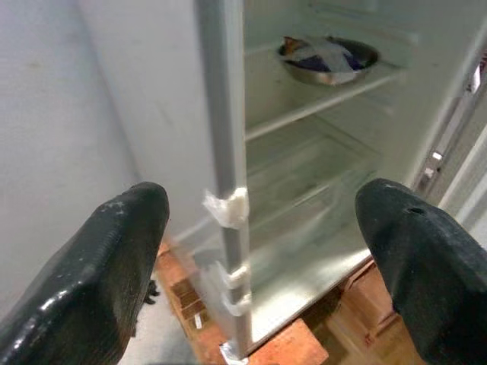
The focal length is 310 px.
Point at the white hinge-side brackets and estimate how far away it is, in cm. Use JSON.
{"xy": [226, 207], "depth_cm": 29.2}
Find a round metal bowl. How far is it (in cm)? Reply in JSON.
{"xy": [327, 59], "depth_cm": 46.1}
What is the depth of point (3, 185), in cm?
57.5
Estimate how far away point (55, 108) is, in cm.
55.3
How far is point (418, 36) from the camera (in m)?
0.47
